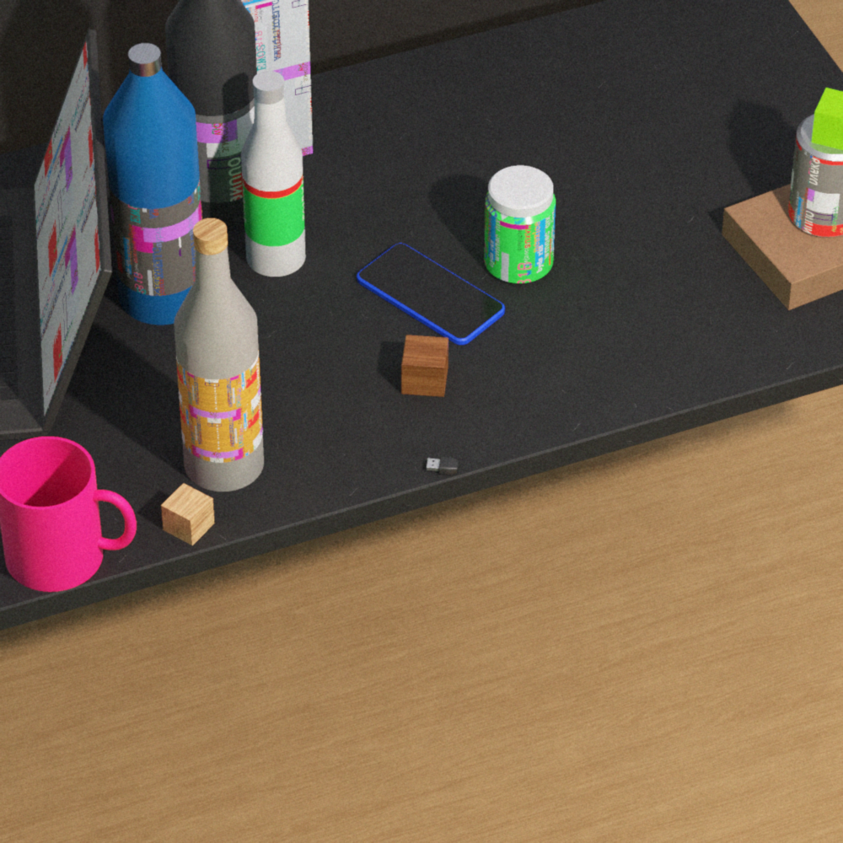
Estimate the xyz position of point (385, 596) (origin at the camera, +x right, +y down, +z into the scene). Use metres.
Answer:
(-0.045, 0.220, 4.205)

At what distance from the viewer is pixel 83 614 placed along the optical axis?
4184mm

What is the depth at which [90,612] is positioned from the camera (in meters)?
4.187

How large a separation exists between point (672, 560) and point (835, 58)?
1.034 meters

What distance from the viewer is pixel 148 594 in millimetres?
4207

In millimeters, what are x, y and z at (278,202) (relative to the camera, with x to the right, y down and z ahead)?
(-141, -216, 3298)

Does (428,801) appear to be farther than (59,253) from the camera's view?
Yes

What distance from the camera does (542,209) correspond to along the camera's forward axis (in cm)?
329.6

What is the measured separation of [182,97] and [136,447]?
1.104 ft

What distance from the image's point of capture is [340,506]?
10.334ft

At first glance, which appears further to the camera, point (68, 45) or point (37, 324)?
point (68, 45)

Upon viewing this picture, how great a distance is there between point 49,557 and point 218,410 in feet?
0.677

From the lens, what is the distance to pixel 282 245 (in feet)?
10.958

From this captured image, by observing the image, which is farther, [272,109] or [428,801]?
[428,801]

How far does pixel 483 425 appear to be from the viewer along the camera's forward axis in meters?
3.224

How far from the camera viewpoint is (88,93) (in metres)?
3.255

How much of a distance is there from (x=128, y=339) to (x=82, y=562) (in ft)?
1.053
